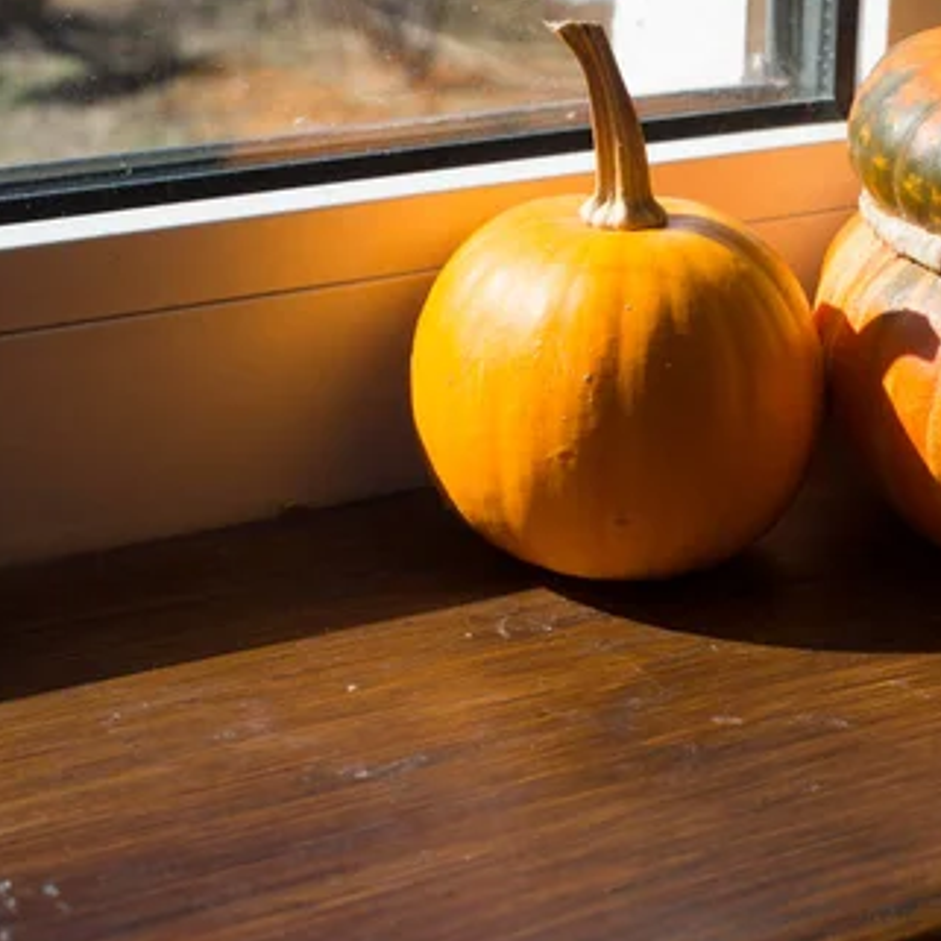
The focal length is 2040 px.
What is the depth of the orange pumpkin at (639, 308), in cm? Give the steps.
Opposite edges: (598, 22), (598, 580)
Physical span ~ 25.9 cm
Span in the image = 580 - 22 = 558 px
Depth = focal length * physical span / span in the image = 2040 * 25.9 / 558 = 94.7 cm
